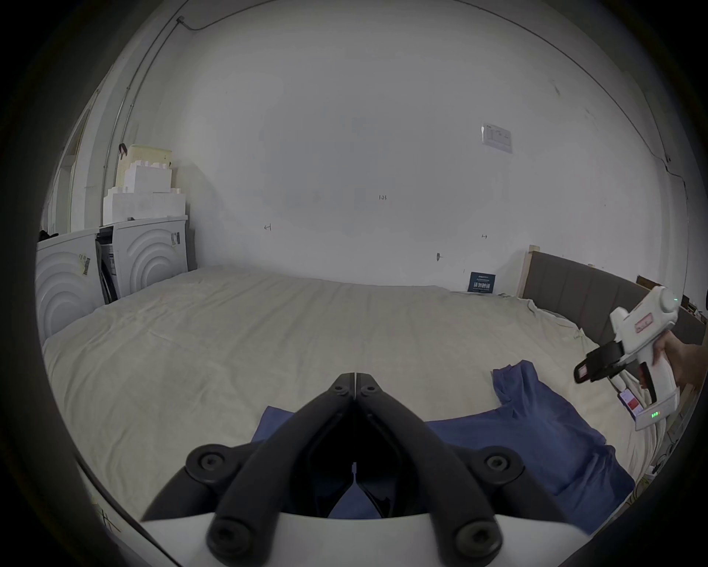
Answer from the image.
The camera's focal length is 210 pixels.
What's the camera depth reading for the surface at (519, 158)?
34 in.
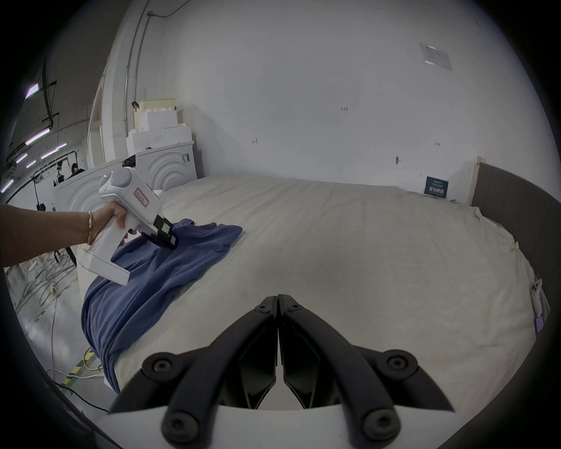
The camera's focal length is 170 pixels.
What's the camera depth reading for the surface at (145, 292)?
9 in.
